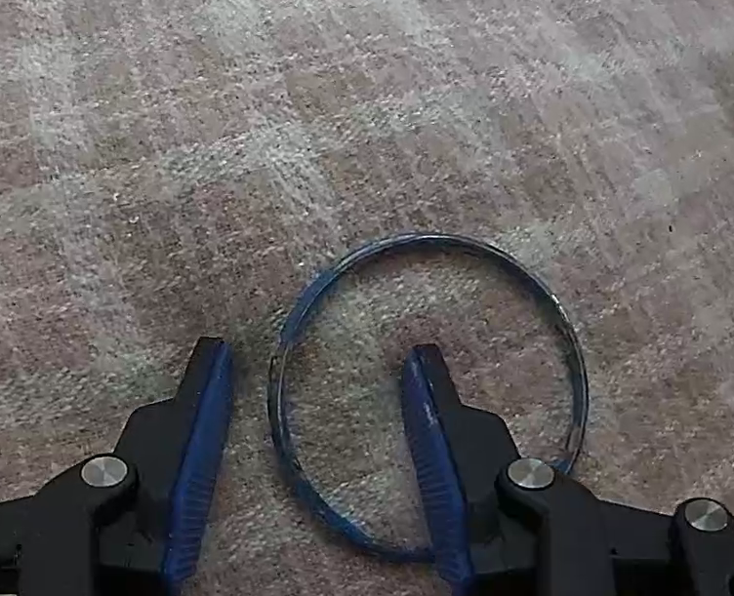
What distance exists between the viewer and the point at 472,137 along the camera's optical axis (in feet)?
0.46

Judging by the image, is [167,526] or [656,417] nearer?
[167,526]

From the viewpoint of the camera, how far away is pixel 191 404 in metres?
0.09

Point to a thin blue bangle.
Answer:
[507, 265]

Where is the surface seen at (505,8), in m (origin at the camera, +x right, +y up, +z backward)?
(0.041, 0.081, -0.155)

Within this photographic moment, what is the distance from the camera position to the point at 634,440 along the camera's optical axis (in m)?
0.13

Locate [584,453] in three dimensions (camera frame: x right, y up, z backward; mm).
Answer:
(49, -36, -128)

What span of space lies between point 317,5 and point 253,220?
6.3 cm

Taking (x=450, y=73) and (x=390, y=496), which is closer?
(x=390, y=496)

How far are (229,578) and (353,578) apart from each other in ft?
0.08

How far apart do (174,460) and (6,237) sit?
0.07m

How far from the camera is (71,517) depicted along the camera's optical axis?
6.7 centimetres

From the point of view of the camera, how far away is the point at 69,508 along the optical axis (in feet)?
0.23

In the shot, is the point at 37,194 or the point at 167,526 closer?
the point at 167,526

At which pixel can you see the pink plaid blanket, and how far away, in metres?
[19, 80], 0.117 metres

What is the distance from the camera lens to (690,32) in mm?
174

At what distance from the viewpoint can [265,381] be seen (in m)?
0.12

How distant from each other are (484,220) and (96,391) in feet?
0.30

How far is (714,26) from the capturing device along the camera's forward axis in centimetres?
17.9
